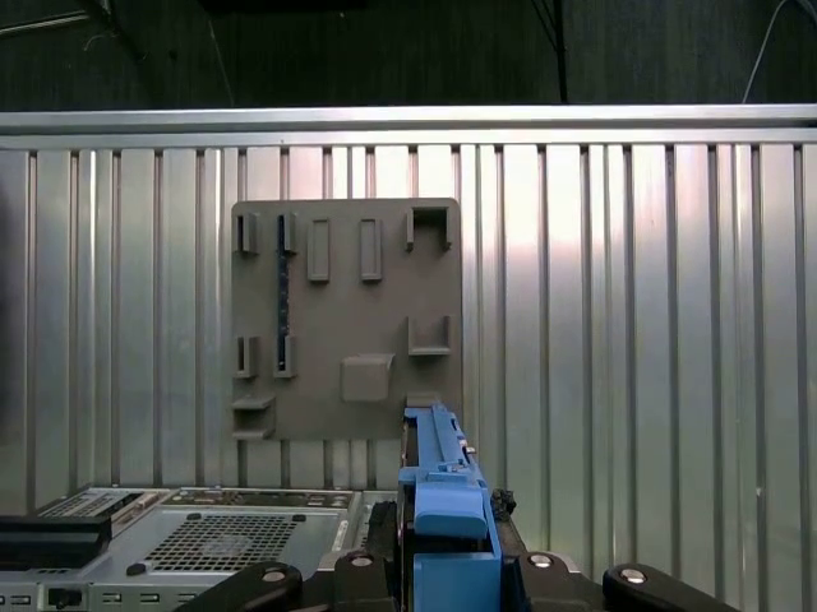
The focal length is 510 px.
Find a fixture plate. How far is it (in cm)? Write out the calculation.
Pixel: (346, 293)
Edges: (345, 199), (345, 439)
Apparent size = 439 - 199 = 240 px
True size ≈ 21.6 cm
Distance from the camera = focal length · true size / apparent size = 510 · 21.6 / 240 = 45.9 cm
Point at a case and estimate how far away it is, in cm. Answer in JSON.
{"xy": [167, 537], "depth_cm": 35.2}
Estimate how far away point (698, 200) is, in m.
0.46
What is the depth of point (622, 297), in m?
0.46
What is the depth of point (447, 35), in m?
1.28
